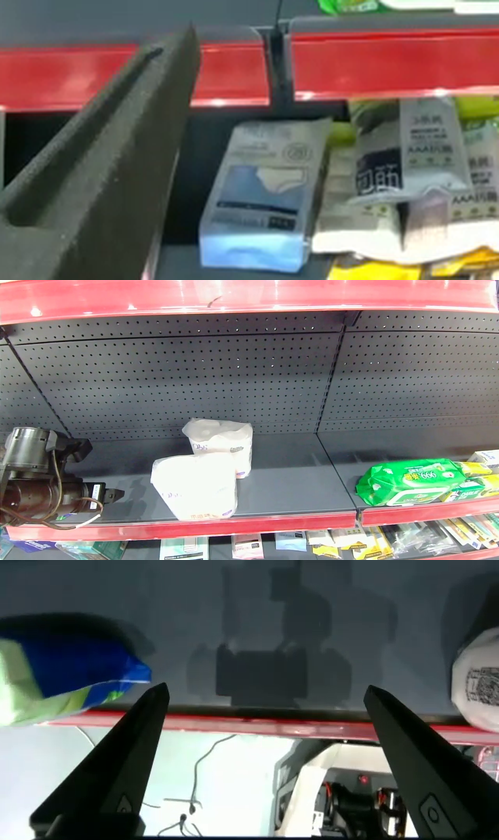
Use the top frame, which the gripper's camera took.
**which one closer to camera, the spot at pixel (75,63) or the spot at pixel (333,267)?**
spot at pixel (75,63)

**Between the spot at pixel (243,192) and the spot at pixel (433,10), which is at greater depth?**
spot at pixel (243,192)

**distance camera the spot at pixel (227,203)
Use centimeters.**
74.9

